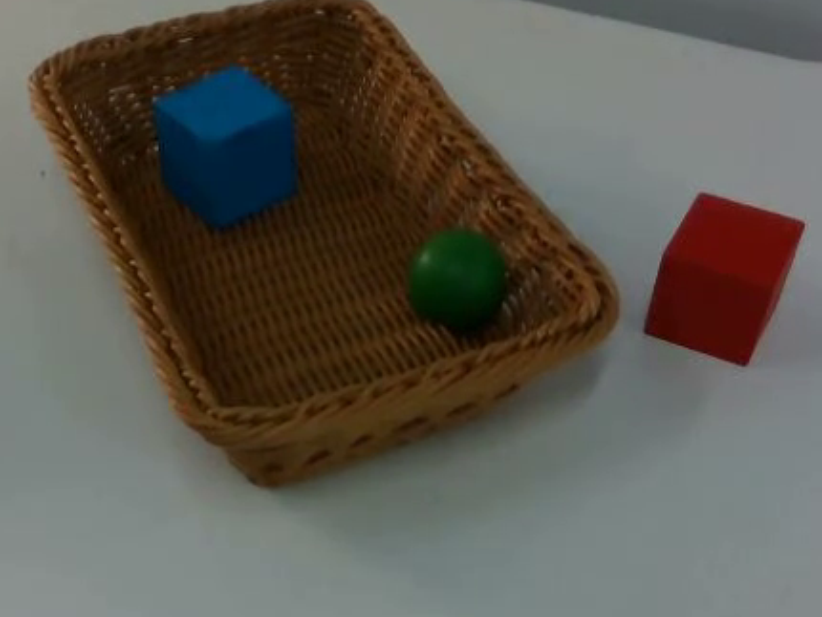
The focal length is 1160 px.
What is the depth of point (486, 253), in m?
0.505
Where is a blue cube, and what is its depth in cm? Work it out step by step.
Position in the image: (224, 128)
Opposite edges: (199, 81), (257, 210)
Apparent size = √((257 − 199)² + (210 − 81)²) = 141 px
Real size ≈ 6.7 cm
Depth = focal length × real size ÷ apparent size = 1160 × 6.7 ÷ 141 = 55.1 cm
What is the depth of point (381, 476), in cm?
49.0
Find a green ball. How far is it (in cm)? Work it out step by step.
Position in the image: (457, 274)
Opposite edges: (457, 230), (457, 331)
Apparent size = 331 − 230 = 101 px
Real size ≈ 4.4 cm
Depth = focal length × real size ÷ apparent size = 1160 × 4.4 ÷ 101 = 50.5 cm
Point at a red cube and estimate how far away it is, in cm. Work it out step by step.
Position in the image: (729, 255)
Opposite edges: (697, 350), (746, 205)
Apparent size = √((746 − 697)² + (350 − 205)²) = 153 px
Real size ≈ 6.5 cm
Depth = focal length × real size ÷ apparent size = 1160 × 6.5 ÷ 153 = 49.3 cm
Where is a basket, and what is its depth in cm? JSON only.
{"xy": [295, 358], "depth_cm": 52.3}
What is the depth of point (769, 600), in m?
0.441
